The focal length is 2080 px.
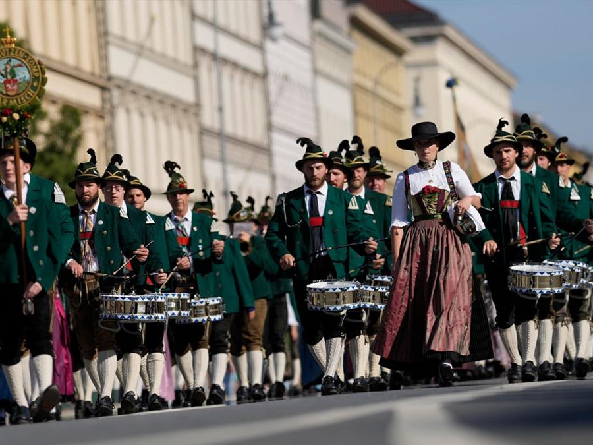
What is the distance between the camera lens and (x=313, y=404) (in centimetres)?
1339

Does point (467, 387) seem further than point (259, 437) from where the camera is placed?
Yes

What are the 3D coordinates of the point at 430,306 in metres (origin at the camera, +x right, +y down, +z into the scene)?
(1.09, 0.68, 16.88)

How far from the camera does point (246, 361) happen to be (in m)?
24.0

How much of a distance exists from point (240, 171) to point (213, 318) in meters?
51.7

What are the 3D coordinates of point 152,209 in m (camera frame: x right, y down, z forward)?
(-4.22, -0.39, 61.05)

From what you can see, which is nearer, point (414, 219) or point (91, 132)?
point (414, 219)

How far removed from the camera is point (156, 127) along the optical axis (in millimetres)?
64238

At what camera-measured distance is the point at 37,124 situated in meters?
42.5

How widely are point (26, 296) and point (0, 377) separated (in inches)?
354

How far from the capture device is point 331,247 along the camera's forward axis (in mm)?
19032

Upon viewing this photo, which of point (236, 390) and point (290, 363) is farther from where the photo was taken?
point (290, 363)

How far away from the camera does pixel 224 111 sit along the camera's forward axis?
7224 cm

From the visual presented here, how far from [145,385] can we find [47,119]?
2297cm

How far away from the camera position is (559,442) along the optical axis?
893 cm

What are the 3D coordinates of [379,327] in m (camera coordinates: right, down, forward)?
(0.73, 0.93, 18.31)

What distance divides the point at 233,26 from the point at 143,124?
38.2ft

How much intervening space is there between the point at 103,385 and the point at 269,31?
50528mm

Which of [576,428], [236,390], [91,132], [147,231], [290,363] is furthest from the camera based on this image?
[91,132]

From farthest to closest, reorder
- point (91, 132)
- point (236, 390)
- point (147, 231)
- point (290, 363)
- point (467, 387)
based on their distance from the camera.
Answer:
point (91, 132)
point (290, 363)
point (236, 390)
point (147, 231)
point (467, 387)

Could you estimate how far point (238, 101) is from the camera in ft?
243

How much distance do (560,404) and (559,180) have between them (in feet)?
29.6

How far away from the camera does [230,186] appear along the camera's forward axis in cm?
7081
